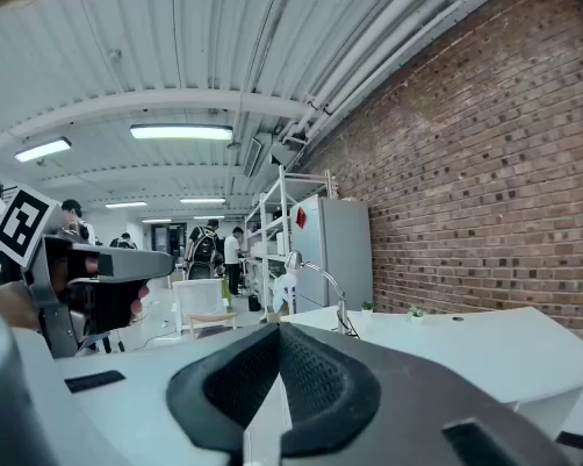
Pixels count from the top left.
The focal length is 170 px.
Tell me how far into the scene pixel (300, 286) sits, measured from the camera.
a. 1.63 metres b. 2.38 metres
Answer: a. 1.63 metres
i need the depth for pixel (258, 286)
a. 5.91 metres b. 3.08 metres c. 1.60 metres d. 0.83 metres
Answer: b. 3.08 metres
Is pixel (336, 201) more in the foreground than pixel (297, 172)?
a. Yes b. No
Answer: a. Yes
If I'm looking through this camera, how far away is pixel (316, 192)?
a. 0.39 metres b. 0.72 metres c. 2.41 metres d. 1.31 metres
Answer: c. 2.41 metres
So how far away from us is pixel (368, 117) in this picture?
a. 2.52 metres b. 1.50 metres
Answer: b. 1.50 metres
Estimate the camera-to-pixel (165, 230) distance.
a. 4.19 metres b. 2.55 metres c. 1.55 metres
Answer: a. 4.19 metres
